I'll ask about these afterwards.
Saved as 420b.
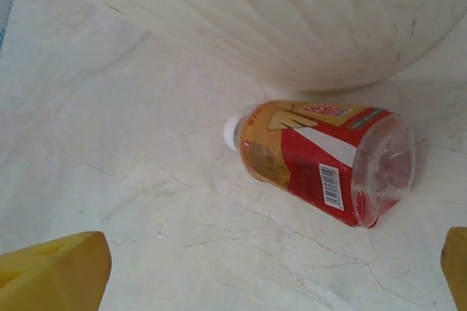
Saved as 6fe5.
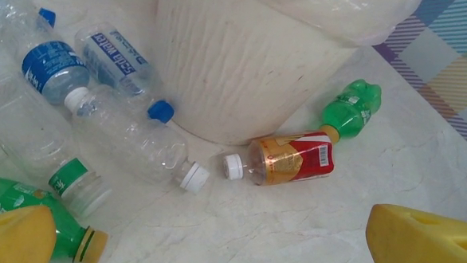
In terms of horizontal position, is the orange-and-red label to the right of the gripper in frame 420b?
Yes.

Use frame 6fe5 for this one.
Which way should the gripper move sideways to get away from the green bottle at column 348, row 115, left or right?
Left.

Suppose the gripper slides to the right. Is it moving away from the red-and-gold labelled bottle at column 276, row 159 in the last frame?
No.

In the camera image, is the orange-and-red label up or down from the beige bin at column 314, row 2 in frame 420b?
Down.

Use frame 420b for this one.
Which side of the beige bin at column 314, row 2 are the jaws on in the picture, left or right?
Left.

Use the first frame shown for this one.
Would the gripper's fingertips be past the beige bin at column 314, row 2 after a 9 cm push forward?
Yes.

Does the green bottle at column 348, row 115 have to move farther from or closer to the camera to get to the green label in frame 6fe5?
Closer.

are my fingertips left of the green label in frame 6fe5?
No.

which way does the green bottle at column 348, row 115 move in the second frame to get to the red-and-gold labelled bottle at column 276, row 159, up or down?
Down.

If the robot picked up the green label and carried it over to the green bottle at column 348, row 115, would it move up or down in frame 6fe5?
Up.

